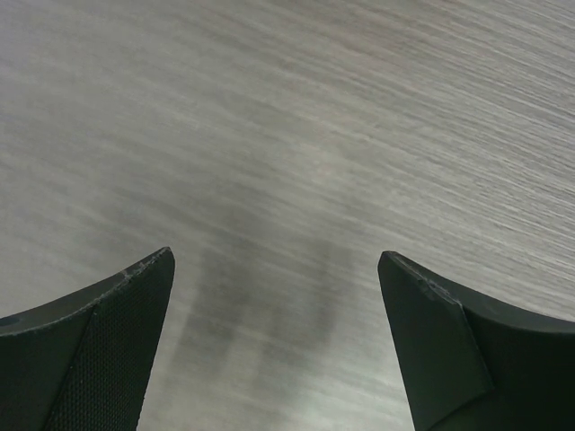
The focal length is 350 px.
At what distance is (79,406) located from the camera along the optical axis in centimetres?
8.1

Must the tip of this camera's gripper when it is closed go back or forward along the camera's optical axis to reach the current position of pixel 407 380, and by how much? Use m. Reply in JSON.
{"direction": "back", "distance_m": 0.026}

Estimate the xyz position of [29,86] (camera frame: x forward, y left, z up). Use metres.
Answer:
(0.192, 0.142, 0.072)

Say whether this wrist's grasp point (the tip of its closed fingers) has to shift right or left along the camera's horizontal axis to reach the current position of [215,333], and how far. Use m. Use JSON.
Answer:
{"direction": "left", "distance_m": 0.033}

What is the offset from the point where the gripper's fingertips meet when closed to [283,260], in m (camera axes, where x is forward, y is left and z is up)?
(0.037, -0.001, -0.005)

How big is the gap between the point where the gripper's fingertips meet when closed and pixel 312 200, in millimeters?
55

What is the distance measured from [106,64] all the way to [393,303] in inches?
7.80

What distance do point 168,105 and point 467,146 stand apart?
0.579 ft

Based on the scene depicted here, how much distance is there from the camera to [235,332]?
0.581ft

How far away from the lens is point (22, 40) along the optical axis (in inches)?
7.73

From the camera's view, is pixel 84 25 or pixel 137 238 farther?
pixel 84 25

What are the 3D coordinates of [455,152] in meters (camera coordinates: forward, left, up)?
(0.209, -0.100, 0.039)

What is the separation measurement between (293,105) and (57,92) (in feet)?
0.43

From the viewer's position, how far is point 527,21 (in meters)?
0.23

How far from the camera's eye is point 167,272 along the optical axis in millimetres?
144

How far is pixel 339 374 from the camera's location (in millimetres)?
178

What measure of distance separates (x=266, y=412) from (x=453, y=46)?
242 mm

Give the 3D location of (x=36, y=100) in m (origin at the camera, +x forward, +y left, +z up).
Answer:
(0.190, 0.138, 0.064)

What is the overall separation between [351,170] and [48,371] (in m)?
0.17

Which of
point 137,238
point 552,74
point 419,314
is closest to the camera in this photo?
point 419,314

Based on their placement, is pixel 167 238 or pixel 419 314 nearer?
pixel 419 314

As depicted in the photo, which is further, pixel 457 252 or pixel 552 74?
pixel 552 74

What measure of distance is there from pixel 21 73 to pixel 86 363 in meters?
0.19

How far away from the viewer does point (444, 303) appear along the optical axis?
0.10m

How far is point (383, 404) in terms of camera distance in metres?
0.18

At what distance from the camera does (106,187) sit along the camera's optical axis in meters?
0.18

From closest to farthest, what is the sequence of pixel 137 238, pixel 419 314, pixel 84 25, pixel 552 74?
pixel 419 314 → pixel 137 238 → pixel 84 25 → pixel 552 74
